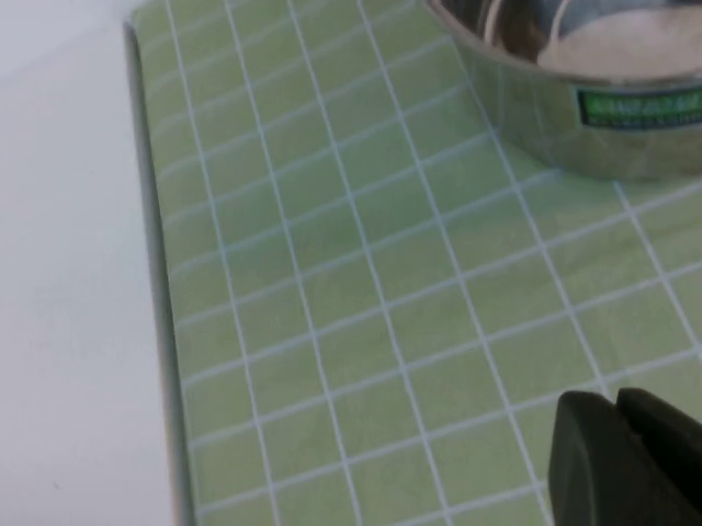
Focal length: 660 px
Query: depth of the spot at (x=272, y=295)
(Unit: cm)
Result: around 45.8 centimetres
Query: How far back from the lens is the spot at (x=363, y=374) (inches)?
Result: around 16.3 inches
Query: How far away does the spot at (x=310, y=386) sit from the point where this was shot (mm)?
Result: around 424 millimetres
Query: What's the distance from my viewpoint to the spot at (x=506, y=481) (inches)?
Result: around 14.3 inches
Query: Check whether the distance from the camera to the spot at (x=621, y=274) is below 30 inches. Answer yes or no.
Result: yes
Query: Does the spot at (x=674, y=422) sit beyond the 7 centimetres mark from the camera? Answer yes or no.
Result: yes
